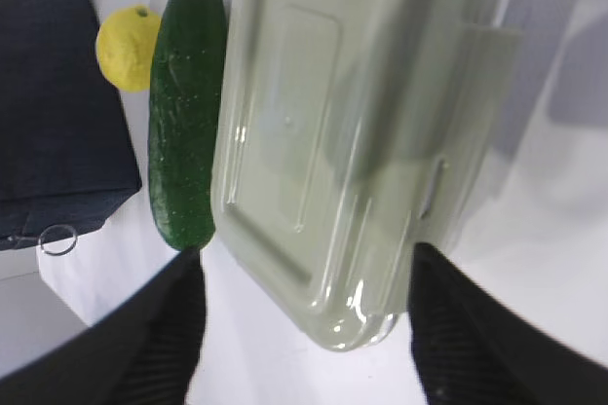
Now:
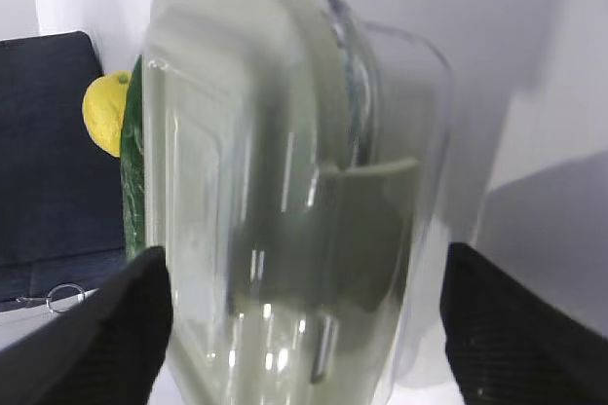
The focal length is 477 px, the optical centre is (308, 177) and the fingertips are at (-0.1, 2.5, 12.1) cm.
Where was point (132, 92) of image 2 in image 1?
[169, 18]
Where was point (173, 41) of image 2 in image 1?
out of view
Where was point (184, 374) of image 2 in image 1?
[262, 251]
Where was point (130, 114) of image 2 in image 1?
[165, 40]
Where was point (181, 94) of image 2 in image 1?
out of view
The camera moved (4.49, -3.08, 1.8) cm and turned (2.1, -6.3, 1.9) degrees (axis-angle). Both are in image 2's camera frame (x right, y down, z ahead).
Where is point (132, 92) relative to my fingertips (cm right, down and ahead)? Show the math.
Match in image 1: (169, 18)
Lens distortion: small
Corrected for the turn = (169, 18) rotated by (-2.1, 6.3, -1.9) degrees = (221, 45)
Parallax in x = 221 - 132 = 89 px
Pixels from centre = 221 - 308 = -87 px
Depth = (focal length * move right - pixels from centre * move ahead) / parallax = (477 * 4.49 - (-87) * 1.8) / 89 = (2141.73 - (-156.6)) / 89 = 2298.33 / 89 = 25.8 cm
Right of the camera = (x - centre x) * depth / focal length = (132 - 308) * 25.8 / 477 = -9.5 cm
Down from the camera = (y - centre y) * depth / focal length = (92 - 177) * 25.8 / 477 = -4.6 cm
Offset = (right, down, depth) - fingertips = (-9.5, -4.6, 25.8) - (-0.1, 2.5, 12.1) = (-9.4, -7.1, 13.7) cm
Between the fingers? no
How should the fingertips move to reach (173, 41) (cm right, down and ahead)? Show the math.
Match in image 1: out of view, so can't triangulate
Estimated depth ≈ 12.7 cm
Right of the camera = (x - centre x) * depth / focal length = (173 - 308) * 12.7 / 477 = -3.6 cm
Down from the camera = (y - centre y) * depth / focal length = (41 - 177) * 12.7 / 477 = -3.6 cm
Offset = (right, down, depth) - fingertips = (-3.6, -3.6, 12.7) - (-0.1, 2.5, 12.1) = (-3.5, -6.1, 0.6) cm
Between the fingers? no
